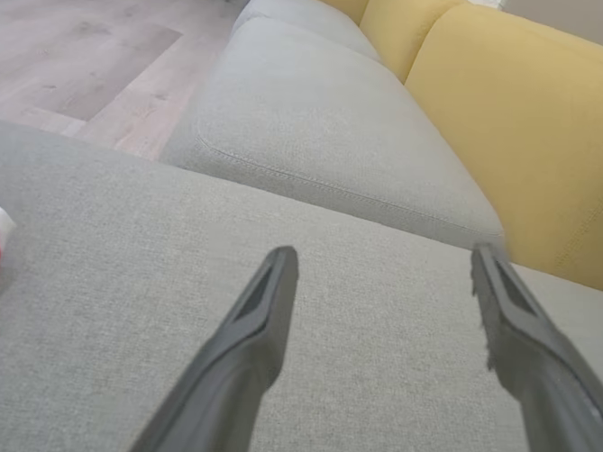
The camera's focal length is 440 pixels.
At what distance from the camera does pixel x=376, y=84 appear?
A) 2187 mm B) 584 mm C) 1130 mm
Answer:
C) 1130 mm
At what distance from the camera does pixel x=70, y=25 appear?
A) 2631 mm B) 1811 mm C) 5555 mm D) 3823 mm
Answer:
B) 1811 mm
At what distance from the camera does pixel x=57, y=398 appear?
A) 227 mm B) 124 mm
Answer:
A) 227 mm
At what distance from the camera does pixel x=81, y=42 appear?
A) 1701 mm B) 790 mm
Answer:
A) 1701 mm
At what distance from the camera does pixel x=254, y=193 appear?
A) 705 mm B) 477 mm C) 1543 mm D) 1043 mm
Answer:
B) 477 mm
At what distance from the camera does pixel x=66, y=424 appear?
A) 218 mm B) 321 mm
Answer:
A) 218 mm
